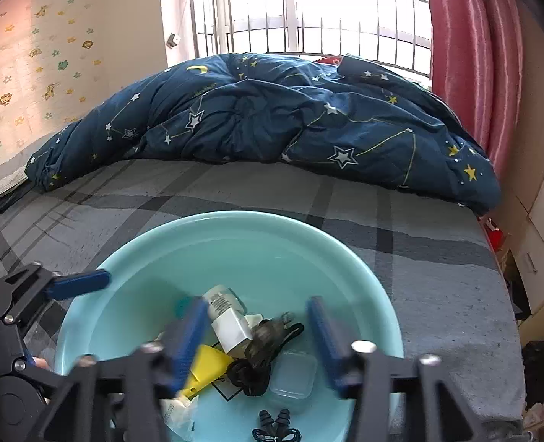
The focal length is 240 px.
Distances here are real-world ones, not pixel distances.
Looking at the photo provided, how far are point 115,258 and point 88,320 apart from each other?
6.9 cm

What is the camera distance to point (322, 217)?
1.225 ft

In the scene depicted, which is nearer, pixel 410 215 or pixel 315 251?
pixel 315 251

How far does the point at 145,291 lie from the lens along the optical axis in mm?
217

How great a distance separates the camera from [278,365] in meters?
0.193

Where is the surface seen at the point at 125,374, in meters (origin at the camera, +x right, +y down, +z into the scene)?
(-0.050, 0.052, 0.056)

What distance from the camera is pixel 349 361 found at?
0.220ft

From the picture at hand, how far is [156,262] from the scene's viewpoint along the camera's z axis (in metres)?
0.225

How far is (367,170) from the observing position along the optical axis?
16.45 inches

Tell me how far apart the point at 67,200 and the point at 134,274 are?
1.889 feet

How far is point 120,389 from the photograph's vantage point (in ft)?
0.181

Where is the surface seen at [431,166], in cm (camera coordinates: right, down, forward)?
(29.9, -10.8, 36.0)

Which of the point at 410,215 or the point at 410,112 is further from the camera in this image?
the point at 410,112

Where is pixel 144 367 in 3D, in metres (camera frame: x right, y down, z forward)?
(-0.043, 0.049, 0.059)

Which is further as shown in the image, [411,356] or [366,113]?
[366,113]

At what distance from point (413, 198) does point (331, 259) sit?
329mm

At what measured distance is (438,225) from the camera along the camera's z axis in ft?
1.127

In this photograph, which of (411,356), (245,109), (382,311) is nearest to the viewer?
(382,311)

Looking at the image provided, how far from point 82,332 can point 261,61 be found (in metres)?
0.724

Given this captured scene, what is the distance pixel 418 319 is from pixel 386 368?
0.218 m

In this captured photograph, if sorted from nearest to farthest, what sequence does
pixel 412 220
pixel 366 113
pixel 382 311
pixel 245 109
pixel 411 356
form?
pixel 382 311, pixel 411 356, pixel 412 220, pixel 366 113, pixel 245 109

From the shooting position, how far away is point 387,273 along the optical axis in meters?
0.279

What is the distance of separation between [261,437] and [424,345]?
0.190m
